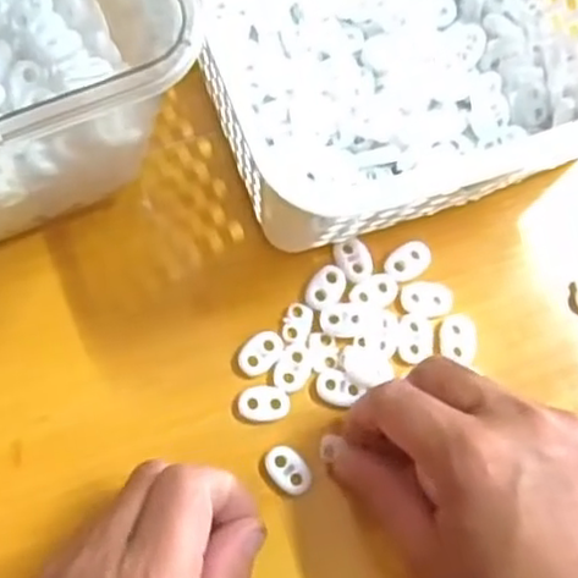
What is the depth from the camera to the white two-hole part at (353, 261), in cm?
37.7
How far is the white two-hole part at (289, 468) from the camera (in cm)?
35.2
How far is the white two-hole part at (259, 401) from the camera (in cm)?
35.9
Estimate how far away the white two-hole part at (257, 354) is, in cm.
36.6
